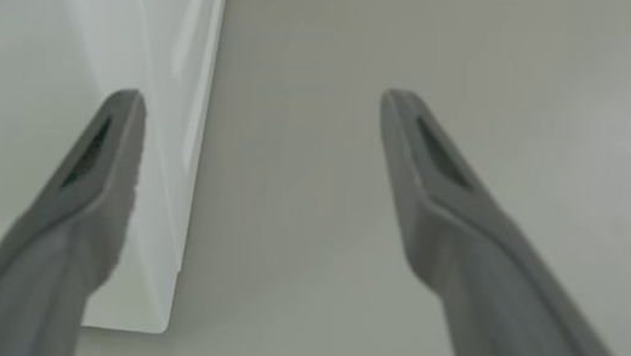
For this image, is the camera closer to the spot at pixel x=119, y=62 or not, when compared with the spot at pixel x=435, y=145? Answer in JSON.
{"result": false}
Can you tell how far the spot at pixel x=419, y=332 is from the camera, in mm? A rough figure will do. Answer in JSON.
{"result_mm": 473}
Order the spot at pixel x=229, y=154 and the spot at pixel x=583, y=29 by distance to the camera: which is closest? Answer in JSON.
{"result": "spot at pixel x=229, y=154"}
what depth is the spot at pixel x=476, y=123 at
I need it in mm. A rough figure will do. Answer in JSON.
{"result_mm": 589}
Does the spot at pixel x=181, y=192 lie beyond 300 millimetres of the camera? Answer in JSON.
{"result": true}
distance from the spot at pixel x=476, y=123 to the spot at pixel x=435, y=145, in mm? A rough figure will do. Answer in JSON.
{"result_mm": 512}
